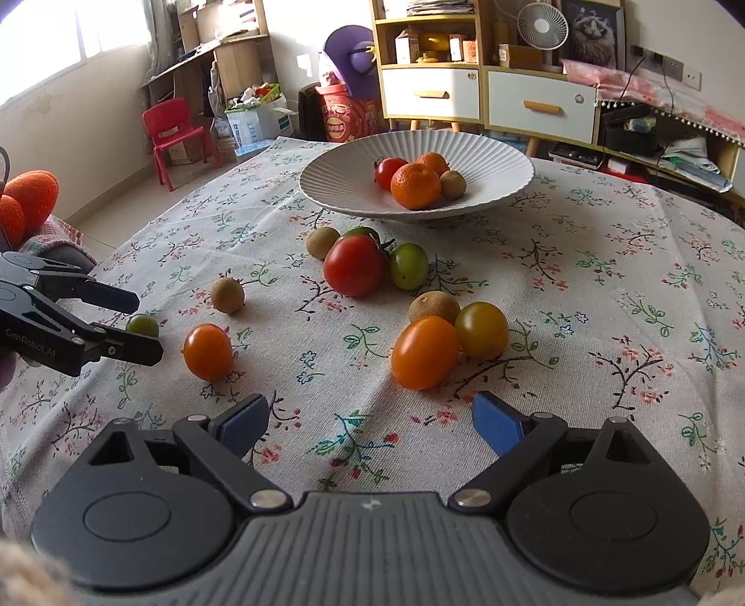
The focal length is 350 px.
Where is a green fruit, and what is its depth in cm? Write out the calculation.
Location: (407, 266)
Edge pixels: (408, 243), (408, 290)
Apparent span = 290 - 243 = 47 px
Real span ≈ 3.1 cm
Depth = focal length · real span / apparent span = 350 · 3.1 / 47 = 23.1 cm
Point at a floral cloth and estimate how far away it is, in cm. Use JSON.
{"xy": [617, 283], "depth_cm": 20.2}
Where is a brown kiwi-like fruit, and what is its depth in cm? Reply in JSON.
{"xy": [441, 304], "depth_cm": 18.2}
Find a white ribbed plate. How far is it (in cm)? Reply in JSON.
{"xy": [340, 179], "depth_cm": 31.8}
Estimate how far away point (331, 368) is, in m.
0.19
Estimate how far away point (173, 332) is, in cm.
23.1
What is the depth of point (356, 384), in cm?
17.8
